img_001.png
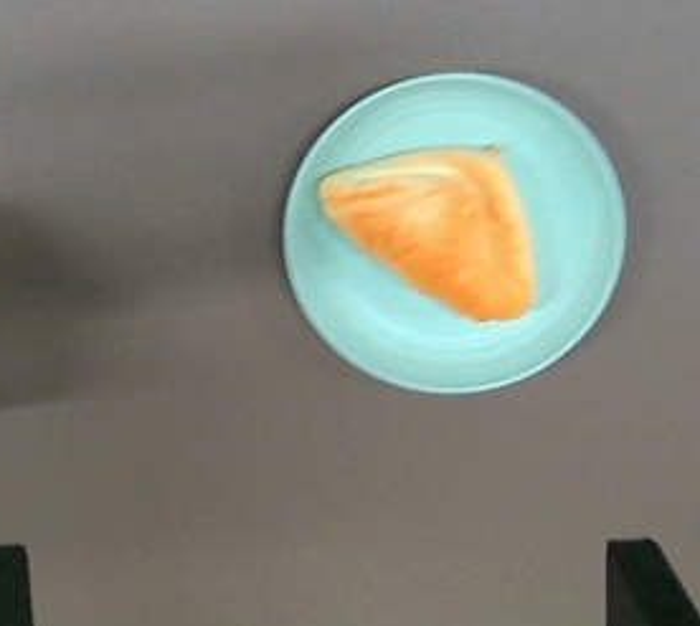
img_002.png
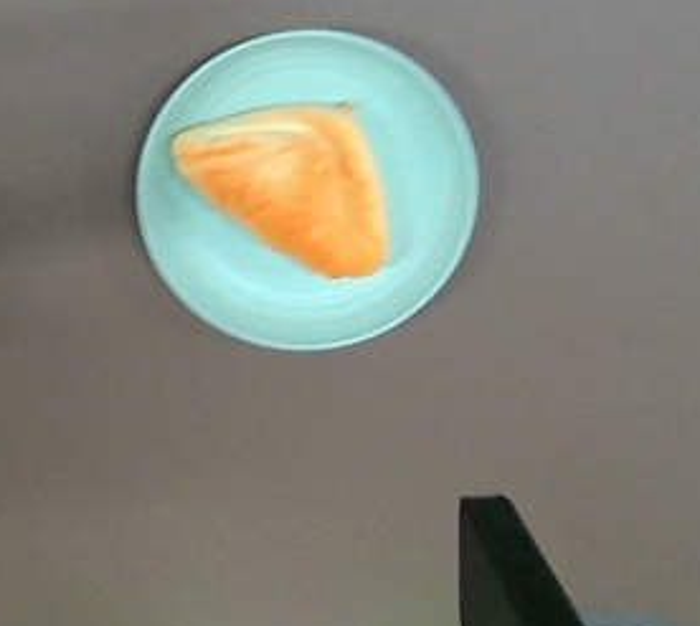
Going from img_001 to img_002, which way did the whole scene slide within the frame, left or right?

left

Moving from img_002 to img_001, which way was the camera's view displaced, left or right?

left

